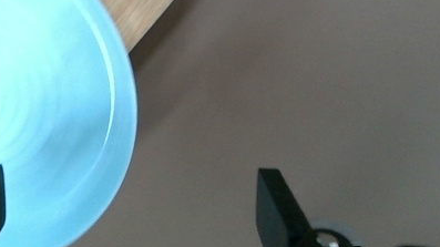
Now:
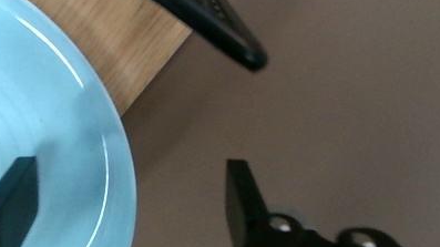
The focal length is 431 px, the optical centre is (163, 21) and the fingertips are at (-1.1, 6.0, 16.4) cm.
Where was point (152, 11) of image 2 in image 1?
out of view
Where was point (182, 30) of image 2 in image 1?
out of view
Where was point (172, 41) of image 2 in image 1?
out of view
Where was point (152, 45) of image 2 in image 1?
out of view
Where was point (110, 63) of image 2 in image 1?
[119, 11]
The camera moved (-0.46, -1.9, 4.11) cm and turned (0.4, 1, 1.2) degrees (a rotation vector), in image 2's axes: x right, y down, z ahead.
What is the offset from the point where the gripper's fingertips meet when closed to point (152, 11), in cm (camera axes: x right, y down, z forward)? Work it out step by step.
In image 1: out of view, so can't triangulate
Estimated depth ≈ 16.1 cm
Right of the camera = (x − centre x) × depth / focal length = (152 − 163) × 16.1 / 431 = -0.4 cm
Down from the camera = (y − centre y) × depth / focal length = (11 − 21) × 16.1 / 431 = -0.4 cm
Offset = (right, down, depth) − fingertips = (-0.4, -0.4, 16.1) − (-1.1, 6.0, 16.4) = (0.7, -6.4, -0.3) cm
Would closing now pinch that exact spot? no
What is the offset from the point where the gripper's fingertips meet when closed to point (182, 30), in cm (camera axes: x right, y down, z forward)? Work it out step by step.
In image 1: out of view, so can't triangulate
Estimated depth ≈ 16.2 cm
Right of the camera = (x − centre x) × depth / focal length = (182 − 163) × 16.2 / 431 = 0.7 cm
Down from the camera = (y − centre y) × depth / focal length = (30 − 21) × 16.2 / 431 = 0.3 cm
Offset = (right, down, depth) − fingertips = (0.7, 0.3, 16.2) − (-1.1, 6.0, 16.4) = (1.8, -5.7, -0.2) cm
Would closing now pinch that exact spot? no
